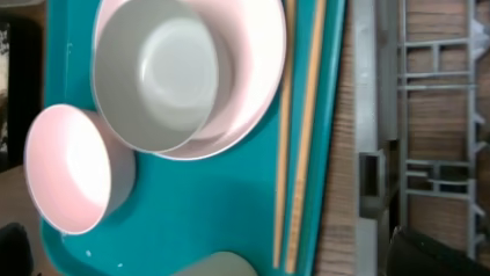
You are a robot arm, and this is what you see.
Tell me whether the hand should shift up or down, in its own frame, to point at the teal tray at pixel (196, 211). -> down
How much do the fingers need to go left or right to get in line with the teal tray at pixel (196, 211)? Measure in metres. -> 0.011m left
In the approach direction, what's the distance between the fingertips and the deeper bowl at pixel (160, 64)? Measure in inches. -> 9.6in
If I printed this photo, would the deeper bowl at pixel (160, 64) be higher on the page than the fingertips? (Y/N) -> Y
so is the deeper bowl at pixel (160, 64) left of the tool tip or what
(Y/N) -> Y
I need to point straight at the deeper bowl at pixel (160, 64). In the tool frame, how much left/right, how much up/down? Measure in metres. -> 0.043m left, 0.032m down
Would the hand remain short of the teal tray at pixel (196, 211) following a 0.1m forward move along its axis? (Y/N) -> Y
